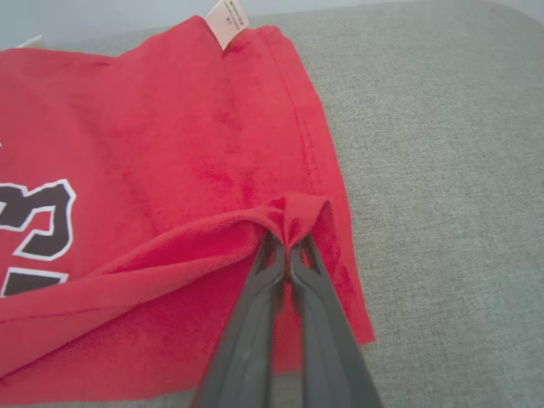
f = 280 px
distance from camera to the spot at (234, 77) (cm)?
about 20.9 cm
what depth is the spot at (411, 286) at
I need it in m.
about 0.122 m
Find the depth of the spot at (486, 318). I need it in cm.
about 11.2 cm
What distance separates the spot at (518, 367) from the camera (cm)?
about 10.2 cm
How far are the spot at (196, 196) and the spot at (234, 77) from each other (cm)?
about 10.4 cm
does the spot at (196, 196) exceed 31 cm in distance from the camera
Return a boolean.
false
